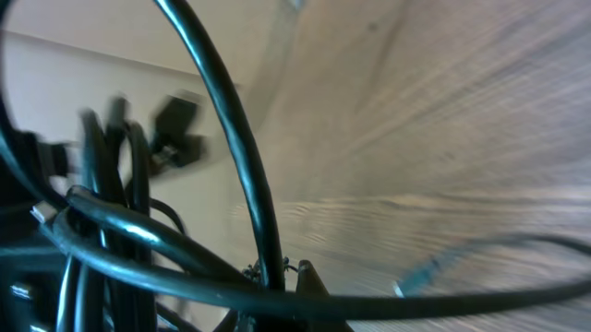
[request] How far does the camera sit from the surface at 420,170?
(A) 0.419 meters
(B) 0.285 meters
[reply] B
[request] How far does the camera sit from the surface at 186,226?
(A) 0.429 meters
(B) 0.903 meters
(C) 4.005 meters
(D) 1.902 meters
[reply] B
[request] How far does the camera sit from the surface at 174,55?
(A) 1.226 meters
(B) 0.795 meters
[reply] B
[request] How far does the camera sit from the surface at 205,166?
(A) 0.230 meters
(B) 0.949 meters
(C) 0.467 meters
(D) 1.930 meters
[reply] B
